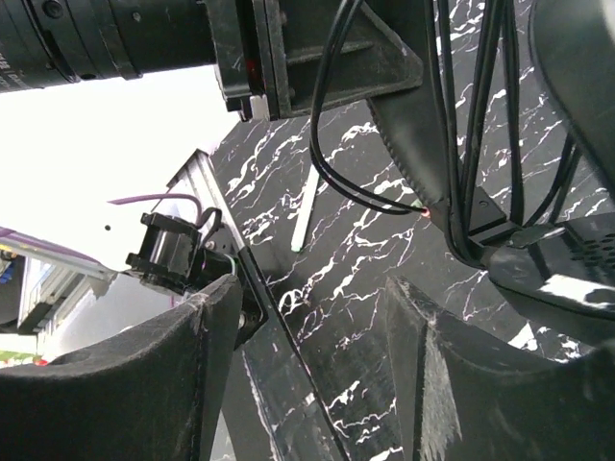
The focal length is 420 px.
camera-to-spot at pixel (96, 231) distance: 43.7 cm.
lens-to-spot at pixel (297, 259) distance: 50.8 cm.
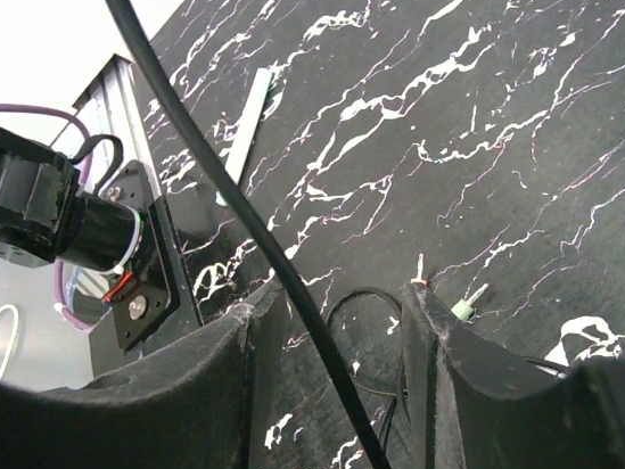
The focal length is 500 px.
camera-to-spot at pixel (379, 351) distance: 27.2 cm.
lens-to-spot at pixel (496, 103) distance: 27.7 cm.
